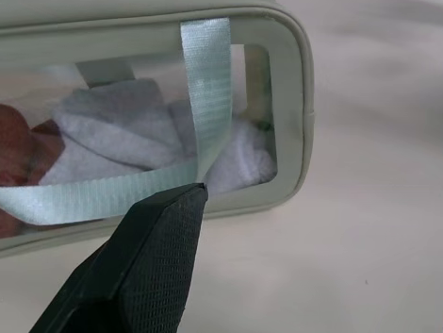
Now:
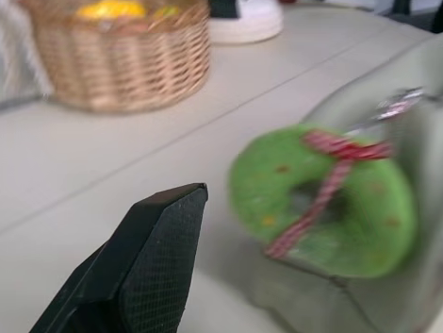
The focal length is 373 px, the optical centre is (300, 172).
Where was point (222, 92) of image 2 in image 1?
hidden
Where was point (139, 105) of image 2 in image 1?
hidden
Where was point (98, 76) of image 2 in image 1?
out of view
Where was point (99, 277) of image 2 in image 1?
on the gripper
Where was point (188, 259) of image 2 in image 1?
on the gripper
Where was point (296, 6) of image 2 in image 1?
out of view
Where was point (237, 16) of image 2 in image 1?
out of view
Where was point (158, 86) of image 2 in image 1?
hidden
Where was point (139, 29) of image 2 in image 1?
out of view
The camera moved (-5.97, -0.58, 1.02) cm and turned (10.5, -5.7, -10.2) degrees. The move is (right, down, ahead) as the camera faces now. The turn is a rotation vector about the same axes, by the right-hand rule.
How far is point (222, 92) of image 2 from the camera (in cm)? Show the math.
Same point in image 1: hidden, so can't triangulate
Estimated depth ≈ 45.3 cm
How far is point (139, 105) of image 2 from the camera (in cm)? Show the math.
Same point in image 1: hidden, so can't triangulate
Estimated depth ≈ 38.8 cm
